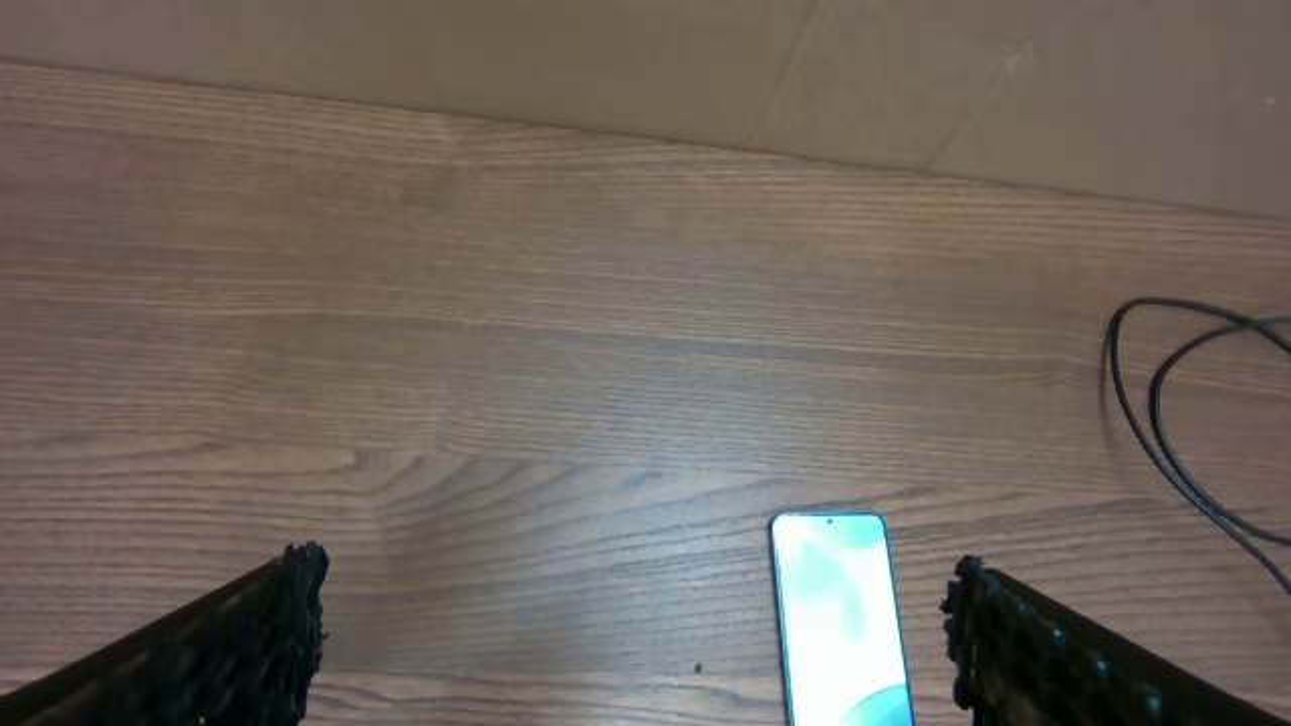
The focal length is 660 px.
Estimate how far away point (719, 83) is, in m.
0.454
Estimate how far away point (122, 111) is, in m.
0.448
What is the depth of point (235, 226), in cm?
43.1
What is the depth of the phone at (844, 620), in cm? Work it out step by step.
Real size ≈ 7.5 cm
Edges: (781, 626), (898, 615)
Apparent size = √((898 - 781)² + (626 - 615)²) = 118 px
Depth = focal length × real size / apparent size = 660 × 7.5 / 118 = 41.9 cm
